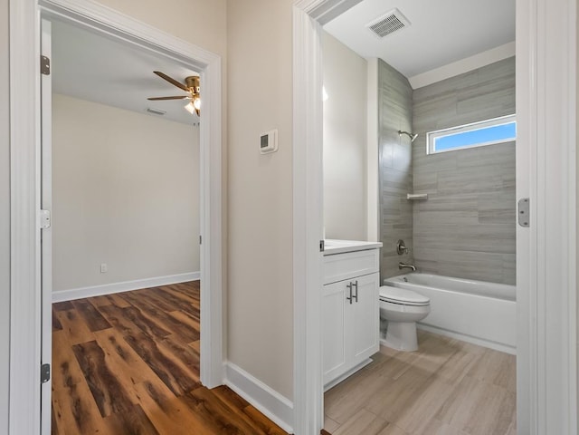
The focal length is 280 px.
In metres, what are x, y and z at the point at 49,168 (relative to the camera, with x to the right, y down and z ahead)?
(-1.16, -0.24, 1.33)

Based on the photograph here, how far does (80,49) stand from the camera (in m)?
2.60

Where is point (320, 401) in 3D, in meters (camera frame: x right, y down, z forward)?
(0.16, 0.94, 1.41)

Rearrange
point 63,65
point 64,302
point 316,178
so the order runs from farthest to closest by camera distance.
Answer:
1. point 64,302
2. point 63,65
3. point 316,178

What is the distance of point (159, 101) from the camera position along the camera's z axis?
378 centimetres

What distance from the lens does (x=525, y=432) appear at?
30.9 inches

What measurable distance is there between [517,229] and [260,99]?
1.38 meters

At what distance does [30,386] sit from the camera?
1188 millimetres

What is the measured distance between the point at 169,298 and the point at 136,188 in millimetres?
1755

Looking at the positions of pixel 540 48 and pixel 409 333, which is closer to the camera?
pixel 540 48

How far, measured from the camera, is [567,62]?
2.32ft

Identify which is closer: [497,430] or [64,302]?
[497,430]

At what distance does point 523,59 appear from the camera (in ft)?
2.57

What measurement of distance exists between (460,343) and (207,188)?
257 centimetres

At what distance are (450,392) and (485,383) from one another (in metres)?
0.30

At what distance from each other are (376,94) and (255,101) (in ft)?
6.11

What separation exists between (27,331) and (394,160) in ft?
10.9

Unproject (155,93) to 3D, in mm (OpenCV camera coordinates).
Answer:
(-1749, -1608, 3586)

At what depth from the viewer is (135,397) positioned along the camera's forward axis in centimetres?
167

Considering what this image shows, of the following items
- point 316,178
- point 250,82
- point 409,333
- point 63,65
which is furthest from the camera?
point 63,65

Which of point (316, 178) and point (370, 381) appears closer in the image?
point (316, 178)

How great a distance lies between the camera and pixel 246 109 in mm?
1701

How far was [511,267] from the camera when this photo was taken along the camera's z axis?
279 cm
